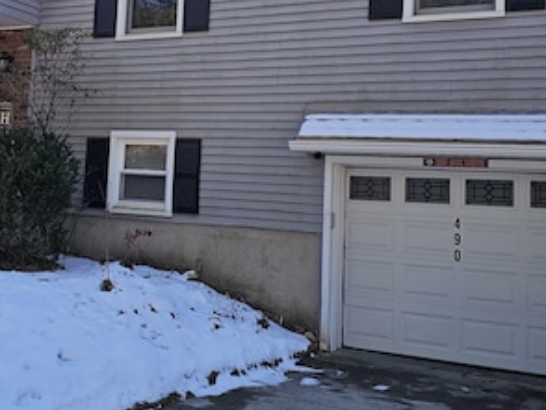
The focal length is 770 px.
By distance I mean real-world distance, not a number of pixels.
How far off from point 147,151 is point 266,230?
196cm

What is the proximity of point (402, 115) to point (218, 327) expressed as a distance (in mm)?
2963

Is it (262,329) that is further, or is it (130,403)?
(262,329)

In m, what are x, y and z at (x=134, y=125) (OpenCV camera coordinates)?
(-1.78, -1.03, 9.74)

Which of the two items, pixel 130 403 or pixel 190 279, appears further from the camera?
pixel 190 279

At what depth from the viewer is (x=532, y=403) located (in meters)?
7.19

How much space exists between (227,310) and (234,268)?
0.75 meters

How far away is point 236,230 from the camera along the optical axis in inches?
363

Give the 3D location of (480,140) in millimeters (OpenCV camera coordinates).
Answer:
(1968, -645, 7718)

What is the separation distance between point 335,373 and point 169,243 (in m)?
2.79

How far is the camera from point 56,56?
9.98 m

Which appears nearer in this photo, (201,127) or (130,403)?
(130,403)

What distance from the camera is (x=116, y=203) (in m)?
9.82

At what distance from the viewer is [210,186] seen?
935cm

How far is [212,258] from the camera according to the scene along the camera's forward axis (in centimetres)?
933

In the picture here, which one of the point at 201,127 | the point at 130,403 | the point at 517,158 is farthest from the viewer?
the point at 201,127

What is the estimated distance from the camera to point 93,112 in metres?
9.95

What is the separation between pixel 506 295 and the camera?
8.37 m

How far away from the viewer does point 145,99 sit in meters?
9.70

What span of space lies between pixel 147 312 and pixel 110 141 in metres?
3.14

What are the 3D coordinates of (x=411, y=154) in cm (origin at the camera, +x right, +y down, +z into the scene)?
(138, -52, 803)

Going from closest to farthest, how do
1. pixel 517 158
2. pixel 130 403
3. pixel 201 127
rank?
pixel 130 403 → pixel 517 158 → pixel 201 127

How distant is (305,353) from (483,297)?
1.93 metres
